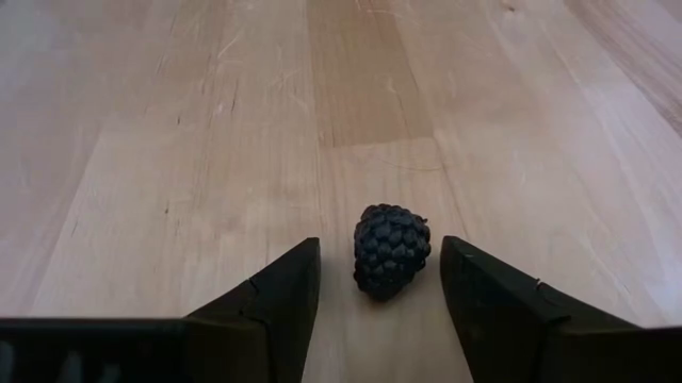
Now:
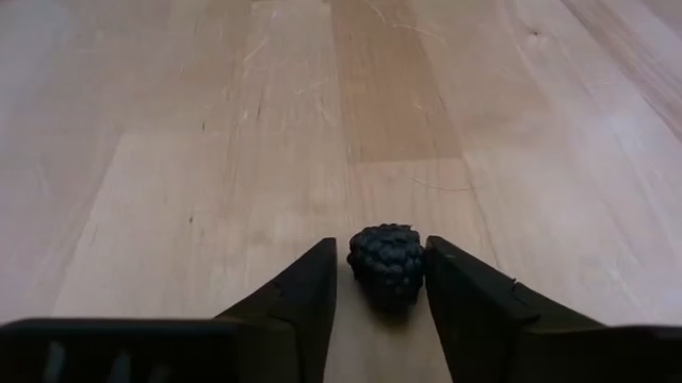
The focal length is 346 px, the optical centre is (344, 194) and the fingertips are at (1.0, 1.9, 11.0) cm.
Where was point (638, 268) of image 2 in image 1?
[609, 237]
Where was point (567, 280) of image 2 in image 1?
[536, 251]
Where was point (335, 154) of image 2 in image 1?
[307, 141]
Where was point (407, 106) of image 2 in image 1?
[380, 90]
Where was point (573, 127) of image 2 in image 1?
[548, 102]
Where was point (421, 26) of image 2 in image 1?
[395, 9]
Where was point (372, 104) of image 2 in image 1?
[345, 90]
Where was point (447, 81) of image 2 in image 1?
[420, 63]
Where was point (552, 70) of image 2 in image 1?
[528, 47]
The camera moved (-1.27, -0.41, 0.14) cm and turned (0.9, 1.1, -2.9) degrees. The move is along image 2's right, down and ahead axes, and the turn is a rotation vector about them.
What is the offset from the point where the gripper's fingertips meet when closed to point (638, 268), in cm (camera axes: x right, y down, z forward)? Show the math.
Same point in image 1: (609, 237)
Lens distortion: small
Without the rotation = (609, 237) rotated by (-0.9, -1.1, 2.9) degrees = (597, 255)
Shift in x = 597 - 638 = -41 px
Pixels from centre = 597 - 344 = 253 px
Depth = (focal length · move right - pixels from centre · move ahead) / shift = (346 · (-1.27) - 253 · 0.14) / (-41) = (-439.42 - 35.42) / (-41) = -474.84 / (-41) = 11.6 cm
Right of the camera = (x - centre x) · depth / focal length = (638 - 344) · 11.6 / 346 = 9.9 cm
Down from the camera = (y - centre y) · depth / focal length = (268 - 194) · 11.6 / 346 = 2.5 cm
From the fingertips = (right, down, depth) - fingertips = (9.9, 2.5, 11.6) - (1.0, 1.9, 11.0) = (8.9, 0.6, 0.6) cm
If I closed now, would that point be between the fingertips? no
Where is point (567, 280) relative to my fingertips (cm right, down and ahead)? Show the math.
Same point in image 1: (536, 251)
Lens distortion: small
Without the rotation = (536, 251) rotated by (-0.9, -1.1, 2.9) degrees = (525, 265)
Shift in x = 525 - 567 = -42 px
Pixels from centre = 525 - 344 = 181 px
Depth = (focal length · move right - pixels from centre · move ahead) / shift = (346 · (-1.27) - 181 · 0.14) / (-42) = (-439.42 - 25.34) / (-42) = -464.76 / (-42) = 11.1 cm
Right of the camera = (x - centre x) · depth / focal length = (567 - 344) · 11.1 / 346 = 7.2 cm
Down from the camera = (y - centre y) · depth / focal length = (280 - 194) · 11.1 / 346 = 2.8 cm
From the fingertips = (right, down, depth) - fingertips = (7.2, 2.8, 11.1) - (1.0, 1.9, 11.0) = (6.2, 0.9, 0.1) cm
If I closed now, would that point be between the fingertips? no
